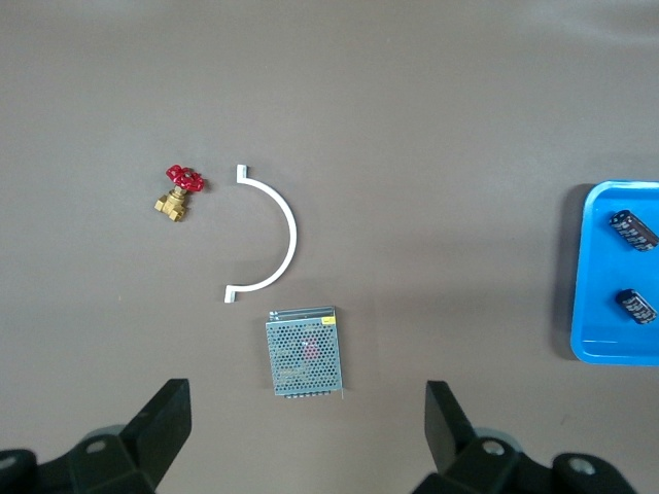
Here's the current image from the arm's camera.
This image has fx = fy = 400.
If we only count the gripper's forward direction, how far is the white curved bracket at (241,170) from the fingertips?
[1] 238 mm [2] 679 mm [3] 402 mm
3
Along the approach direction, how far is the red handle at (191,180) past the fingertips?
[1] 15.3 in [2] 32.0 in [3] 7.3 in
1
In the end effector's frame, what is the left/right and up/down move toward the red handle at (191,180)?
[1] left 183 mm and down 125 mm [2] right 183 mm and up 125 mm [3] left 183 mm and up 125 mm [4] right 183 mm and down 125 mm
3
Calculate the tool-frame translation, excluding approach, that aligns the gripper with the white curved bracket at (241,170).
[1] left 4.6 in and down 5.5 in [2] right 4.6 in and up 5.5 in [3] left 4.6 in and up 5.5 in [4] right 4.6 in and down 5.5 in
3
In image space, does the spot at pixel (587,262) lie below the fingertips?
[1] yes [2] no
2
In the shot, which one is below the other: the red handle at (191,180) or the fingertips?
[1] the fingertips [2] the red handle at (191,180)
1
